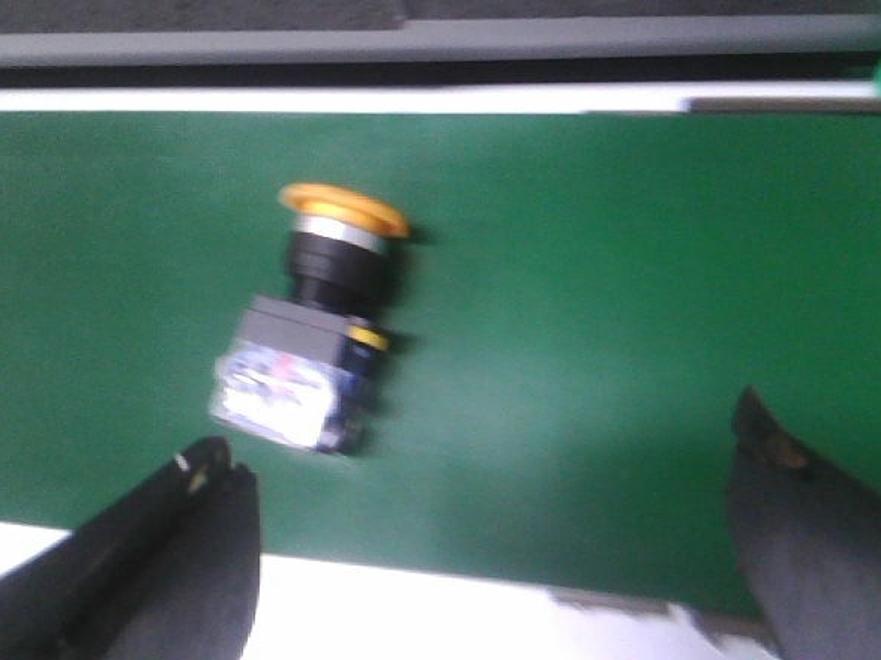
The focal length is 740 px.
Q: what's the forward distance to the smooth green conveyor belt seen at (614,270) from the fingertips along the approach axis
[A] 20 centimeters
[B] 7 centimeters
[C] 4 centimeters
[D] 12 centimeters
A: D
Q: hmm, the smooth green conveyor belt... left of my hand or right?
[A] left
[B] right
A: B
